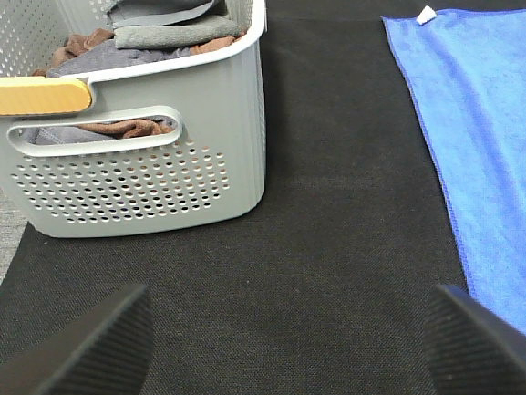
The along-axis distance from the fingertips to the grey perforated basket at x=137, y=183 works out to 26.2 centimeters.
